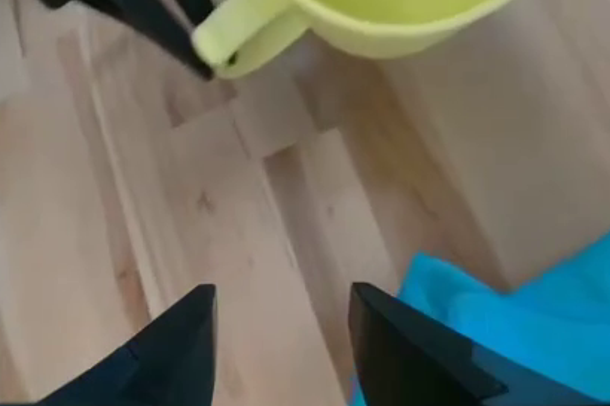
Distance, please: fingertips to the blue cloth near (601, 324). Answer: approximately 15.7 cm
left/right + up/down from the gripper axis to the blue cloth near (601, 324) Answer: right 13.3 cm, then down 5.0 cm
